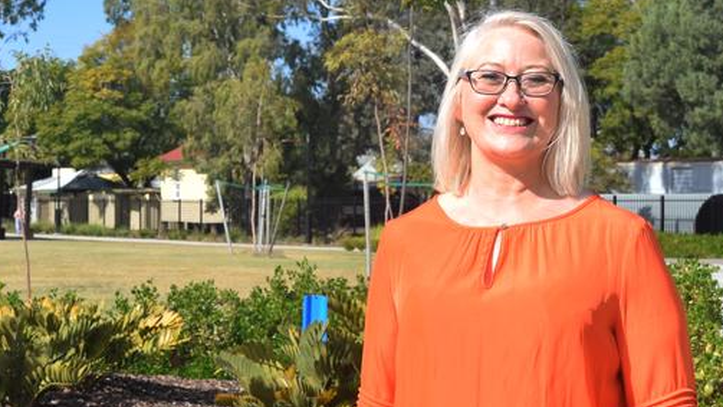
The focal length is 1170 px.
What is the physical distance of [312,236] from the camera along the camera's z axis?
4322cm

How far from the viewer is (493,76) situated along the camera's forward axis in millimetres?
2349

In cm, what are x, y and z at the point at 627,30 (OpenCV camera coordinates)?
(889, -577, 3931)

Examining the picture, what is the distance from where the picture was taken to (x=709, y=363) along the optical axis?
4835 mm

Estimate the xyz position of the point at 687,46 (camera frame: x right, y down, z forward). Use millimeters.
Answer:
(9275, -4456, 33464)

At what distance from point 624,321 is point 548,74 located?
512 mm

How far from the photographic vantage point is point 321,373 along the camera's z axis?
5.02m

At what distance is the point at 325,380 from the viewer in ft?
16.5

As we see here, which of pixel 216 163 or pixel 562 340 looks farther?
pixel 216 163

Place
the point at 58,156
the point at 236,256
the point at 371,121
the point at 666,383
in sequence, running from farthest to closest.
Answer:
1. the point at 58,156
2. the point at 371,121
3. the point at 236,256
4. the point at 666,383

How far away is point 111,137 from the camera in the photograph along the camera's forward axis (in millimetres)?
54852

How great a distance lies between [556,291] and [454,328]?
21 centimetres

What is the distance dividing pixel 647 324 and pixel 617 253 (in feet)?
0.45

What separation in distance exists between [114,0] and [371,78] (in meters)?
48.9

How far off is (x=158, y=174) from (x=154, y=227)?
2.48m

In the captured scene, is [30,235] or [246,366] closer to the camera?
[246,366]

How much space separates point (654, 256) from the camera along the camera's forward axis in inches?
86.0

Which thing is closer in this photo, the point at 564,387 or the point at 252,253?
the point at 564,387

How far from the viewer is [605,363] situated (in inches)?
86.4

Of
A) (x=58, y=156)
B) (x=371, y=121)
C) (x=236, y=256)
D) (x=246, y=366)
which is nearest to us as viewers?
(x=246, y=366)

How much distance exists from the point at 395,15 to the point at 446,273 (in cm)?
3770

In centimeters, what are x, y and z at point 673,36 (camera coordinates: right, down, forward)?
(896, -479, 3380)

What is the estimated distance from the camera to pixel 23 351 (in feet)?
18.9
